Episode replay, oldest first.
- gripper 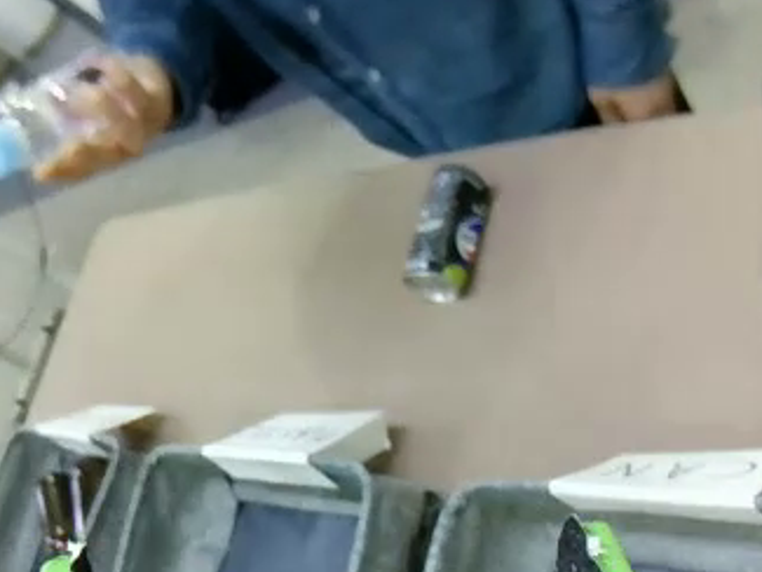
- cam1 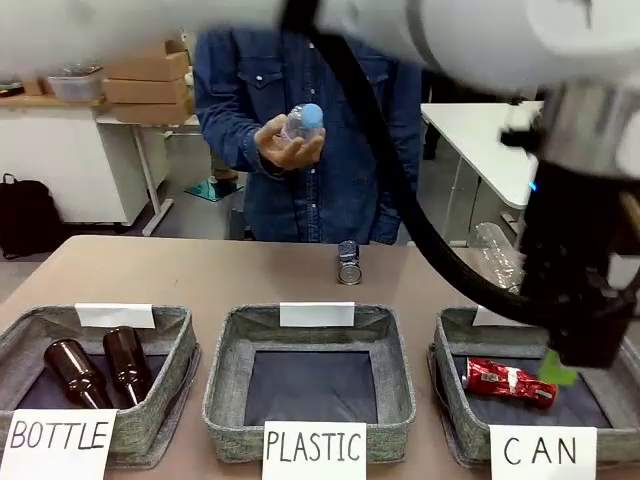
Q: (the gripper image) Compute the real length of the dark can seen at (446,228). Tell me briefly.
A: Looks like 12.3 centimetres.
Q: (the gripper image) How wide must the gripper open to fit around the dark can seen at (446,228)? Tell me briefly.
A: About 6.0 centimetres, judging by the image.
